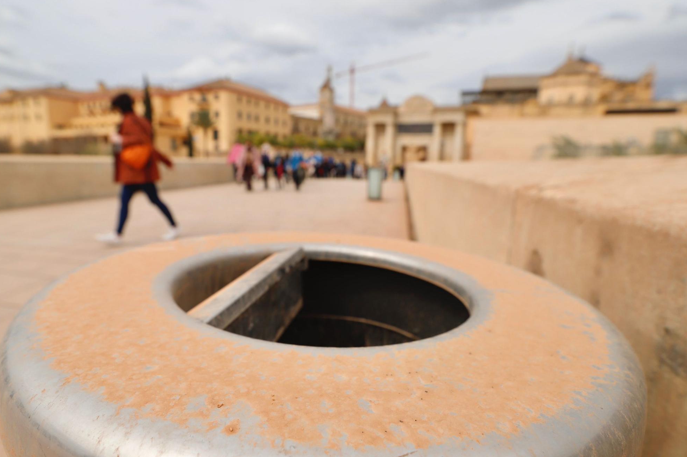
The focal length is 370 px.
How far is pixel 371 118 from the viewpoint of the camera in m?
44.2

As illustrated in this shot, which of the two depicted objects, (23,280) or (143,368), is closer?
(143,368)

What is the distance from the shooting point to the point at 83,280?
127 cm

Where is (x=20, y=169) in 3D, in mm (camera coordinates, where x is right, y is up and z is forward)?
(-6391, 1161, 7283)

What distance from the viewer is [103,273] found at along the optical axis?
1335 mm

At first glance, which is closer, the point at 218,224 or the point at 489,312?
the point at 489,312

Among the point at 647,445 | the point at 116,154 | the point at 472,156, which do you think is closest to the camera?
the point at 647,445

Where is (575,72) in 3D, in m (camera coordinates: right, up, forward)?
(29.58, 19.86, 46.87)

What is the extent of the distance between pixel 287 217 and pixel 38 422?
22.3 ft

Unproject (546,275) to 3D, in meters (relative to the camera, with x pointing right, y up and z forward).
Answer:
(0.86, -0.20, 1.56)

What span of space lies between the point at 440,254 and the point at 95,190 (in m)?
9.88

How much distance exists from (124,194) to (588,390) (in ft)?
17.1

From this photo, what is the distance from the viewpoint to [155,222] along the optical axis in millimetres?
6472

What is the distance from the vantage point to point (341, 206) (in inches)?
363

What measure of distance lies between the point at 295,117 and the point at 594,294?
77.5 m

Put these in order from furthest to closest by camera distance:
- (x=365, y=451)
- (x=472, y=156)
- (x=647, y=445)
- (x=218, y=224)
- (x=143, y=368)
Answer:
(x=472, y=156), (x=218, y=224), (x=647, y=445), (x=143, y=368), (x=365, y=451)

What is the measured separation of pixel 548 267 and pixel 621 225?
1.54 feet

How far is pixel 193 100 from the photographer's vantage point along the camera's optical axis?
59.2 metres

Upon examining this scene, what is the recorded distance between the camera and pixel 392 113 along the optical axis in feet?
143

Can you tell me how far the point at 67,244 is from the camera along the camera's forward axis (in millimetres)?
4788

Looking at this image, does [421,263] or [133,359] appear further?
[421,263]

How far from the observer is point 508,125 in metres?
31.9

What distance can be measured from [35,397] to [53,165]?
9.42 m
